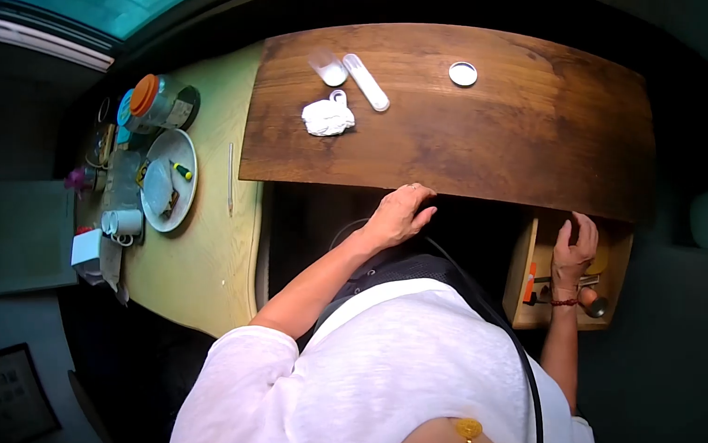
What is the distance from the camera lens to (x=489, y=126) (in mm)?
439

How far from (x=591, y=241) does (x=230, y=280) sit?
2.623 feet

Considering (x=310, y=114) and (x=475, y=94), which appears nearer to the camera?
(x=475, y=94)

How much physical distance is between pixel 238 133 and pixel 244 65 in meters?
0.28

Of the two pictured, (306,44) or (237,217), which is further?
(237,217)

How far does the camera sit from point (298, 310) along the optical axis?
371 millimetres

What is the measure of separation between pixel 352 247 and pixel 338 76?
1.036ft

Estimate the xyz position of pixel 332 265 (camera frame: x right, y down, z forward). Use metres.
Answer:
(-0.029, 0.059, 0.391)

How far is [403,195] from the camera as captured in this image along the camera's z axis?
16.23 inches

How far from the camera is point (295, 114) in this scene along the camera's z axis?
1.764ft

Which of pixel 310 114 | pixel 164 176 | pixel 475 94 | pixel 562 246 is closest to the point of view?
pixel 562 246

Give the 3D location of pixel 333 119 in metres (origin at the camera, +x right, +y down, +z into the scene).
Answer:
(-0.039, -0.185, 0.499)

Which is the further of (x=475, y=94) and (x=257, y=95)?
(x=257, y=95)

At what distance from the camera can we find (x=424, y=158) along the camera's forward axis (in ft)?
1.54

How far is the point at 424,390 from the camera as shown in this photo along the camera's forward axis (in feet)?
0.61

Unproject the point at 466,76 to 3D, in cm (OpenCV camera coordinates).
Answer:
(19.5, -25.9, 43.7)

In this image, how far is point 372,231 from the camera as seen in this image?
0.40 m

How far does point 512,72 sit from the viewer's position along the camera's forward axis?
41.7 cm

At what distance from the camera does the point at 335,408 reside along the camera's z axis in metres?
0.17

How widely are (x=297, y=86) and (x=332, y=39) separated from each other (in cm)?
12.6

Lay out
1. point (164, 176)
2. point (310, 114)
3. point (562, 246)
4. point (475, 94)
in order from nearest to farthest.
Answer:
point (562, 246)
point (475, 94)
point (310, 114)
point (164, 176)

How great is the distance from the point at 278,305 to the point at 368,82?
1.337 ft

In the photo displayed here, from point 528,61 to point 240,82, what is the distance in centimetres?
73.6
